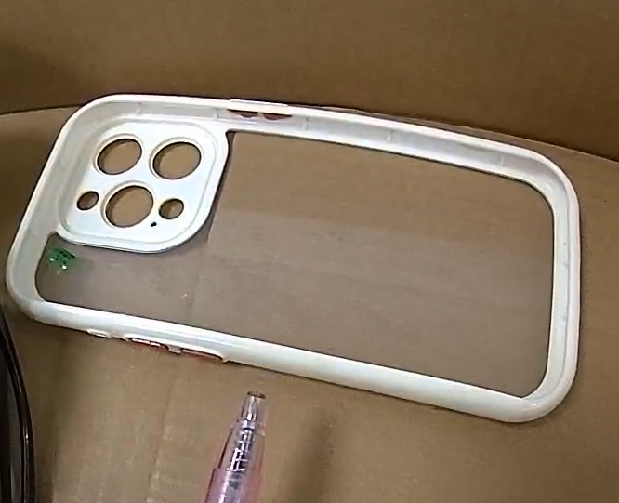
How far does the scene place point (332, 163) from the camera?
0.529 feet

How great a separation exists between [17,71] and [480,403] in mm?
171

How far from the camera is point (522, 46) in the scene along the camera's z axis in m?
0.136

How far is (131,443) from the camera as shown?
129 mm

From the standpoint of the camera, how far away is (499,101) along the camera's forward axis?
0.156 meters

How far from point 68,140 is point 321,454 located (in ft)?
0.388

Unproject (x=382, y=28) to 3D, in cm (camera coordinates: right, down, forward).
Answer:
(2.1, -5.9, 14.2)

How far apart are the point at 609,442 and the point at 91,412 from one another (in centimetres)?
13.4

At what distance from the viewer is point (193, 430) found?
0.428 feet

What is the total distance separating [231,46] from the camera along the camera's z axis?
0.513 ft

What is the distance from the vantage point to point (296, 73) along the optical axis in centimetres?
16.3

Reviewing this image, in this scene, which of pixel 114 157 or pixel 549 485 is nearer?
pixel 549 485

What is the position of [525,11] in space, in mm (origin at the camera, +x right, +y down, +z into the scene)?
(55, -62, 126)

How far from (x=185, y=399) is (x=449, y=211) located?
0.086 meters

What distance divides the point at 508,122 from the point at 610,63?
0.039 metres

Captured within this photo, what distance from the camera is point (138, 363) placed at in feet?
0.456

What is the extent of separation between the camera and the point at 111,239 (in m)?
0.154

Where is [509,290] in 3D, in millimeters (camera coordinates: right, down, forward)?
(52, 7, 141)

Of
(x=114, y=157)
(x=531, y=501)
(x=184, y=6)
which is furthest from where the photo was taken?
(x=114, y=157)

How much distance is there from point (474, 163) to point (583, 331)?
2.12 inches

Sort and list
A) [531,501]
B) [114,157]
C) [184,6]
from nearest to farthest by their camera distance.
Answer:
1. [531,501]
2. [184,6]
3. [114,157]

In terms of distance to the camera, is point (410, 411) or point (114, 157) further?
point (114, 157)

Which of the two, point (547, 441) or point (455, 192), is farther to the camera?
point (455, 192)
